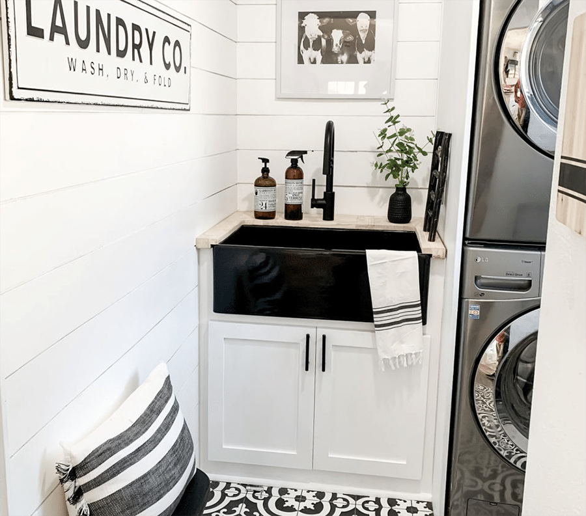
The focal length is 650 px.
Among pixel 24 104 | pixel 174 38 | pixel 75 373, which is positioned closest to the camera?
pixel 24 104

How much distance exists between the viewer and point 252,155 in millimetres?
2904

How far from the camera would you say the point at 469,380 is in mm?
2180

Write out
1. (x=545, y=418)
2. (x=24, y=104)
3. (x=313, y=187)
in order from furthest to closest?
(x=313, y=187) → (x=24, y=104) → (x=545, y=418)

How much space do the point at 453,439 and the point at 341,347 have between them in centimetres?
50

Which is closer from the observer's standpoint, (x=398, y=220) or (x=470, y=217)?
(x=470, y=217)

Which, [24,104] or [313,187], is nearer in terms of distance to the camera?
[24,104]

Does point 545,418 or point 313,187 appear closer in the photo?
point 545,418

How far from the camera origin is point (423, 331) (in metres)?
2.31

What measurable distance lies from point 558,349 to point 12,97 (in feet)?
3.31

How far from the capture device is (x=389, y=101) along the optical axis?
2.77m

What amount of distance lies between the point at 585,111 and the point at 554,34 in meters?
1.37

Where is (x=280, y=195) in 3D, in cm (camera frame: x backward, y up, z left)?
(-294, 28, 6)

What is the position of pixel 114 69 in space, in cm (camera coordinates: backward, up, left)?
(-158, 46, 43)

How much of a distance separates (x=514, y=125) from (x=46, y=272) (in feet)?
4.70

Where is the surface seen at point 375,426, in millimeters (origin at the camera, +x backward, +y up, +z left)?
(-2393, -623, -304)

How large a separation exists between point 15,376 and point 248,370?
4.10 ft

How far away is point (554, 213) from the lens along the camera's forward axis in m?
0.89

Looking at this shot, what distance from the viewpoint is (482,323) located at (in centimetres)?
213

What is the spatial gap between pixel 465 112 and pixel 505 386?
36.6 inches

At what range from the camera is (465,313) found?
2.13m

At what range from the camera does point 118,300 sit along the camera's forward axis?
5.48 ft

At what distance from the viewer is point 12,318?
1.20m
